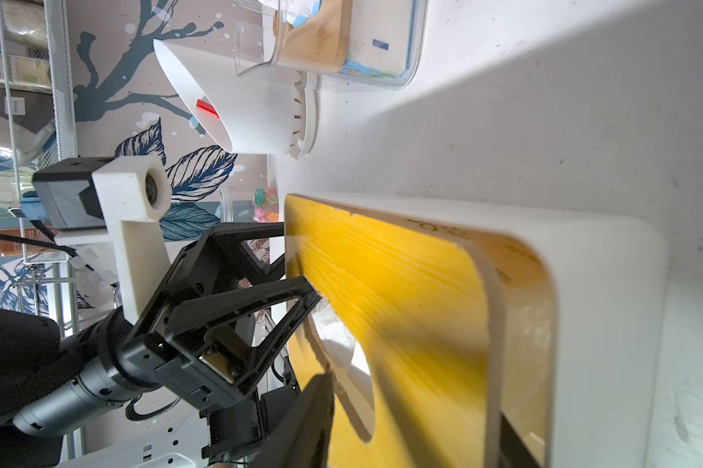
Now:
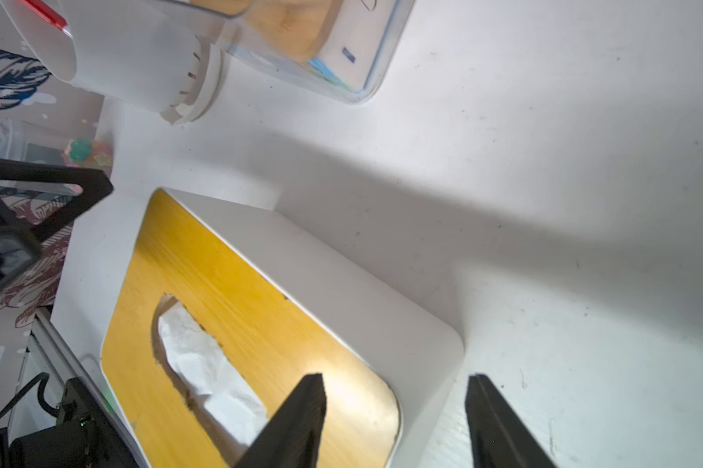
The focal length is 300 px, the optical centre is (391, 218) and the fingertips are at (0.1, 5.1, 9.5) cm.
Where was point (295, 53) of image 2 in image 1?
[330, 65]
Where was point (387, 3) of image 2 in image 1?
out of view
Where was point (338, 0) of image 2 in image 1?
[347, 1]
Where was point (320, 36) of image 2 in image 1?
[342, 41]
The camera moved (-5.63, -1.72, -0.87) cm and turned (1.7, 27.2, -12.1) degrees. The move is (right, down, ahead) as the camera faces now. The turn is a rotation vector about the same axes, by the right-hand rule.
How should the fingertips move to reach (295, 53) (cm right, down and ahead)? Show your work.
Same point in image 1: (330, 65)
Lens distortion: small
With the camera's turn undone = (330, 65) rotated by (-1.7, -27.2, 12.1) degrees = (200, 17)
Parallax in x = 200 - 295 = -95 px
Pixels from centre = 200 - 391 = -191 px
Depth = (focal length * move right - pixels from centre * move ahead) / parallax = (300 * (-5.63) - (-191) * (-0.87)) / (-95) = (-1689 - 166.17) / (-95) = -1855.17 / (-95) = 19.5 cm
Right of the camera ≈ -6.3 cm
Down from the camera ≈ -10.0 cm
Offset = (right, down, depth) - fingertips = (-6.3, -10.0, 19.5) - (0.1, 5.1, 9.5) = (-6.4, -15.1, 10.0) cm
Would closing now pinch that exact spot? no
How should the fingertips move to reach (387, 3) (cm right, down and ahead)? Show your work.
Same point in image 1: out of view, so can't triangulate
Depth ≈ 21.2 cm
Right of the camera ≈ -0.3 cm
Down from the camera ≈ -14.2 cm
Offset = (right, down, depth) - fingertips = (-0.3, -14.2, 21.2) - (0.1, 5.1, 9.5) = (-0.4, -19.3, 11.7) cm
Would closing now pinch that exact spot? no
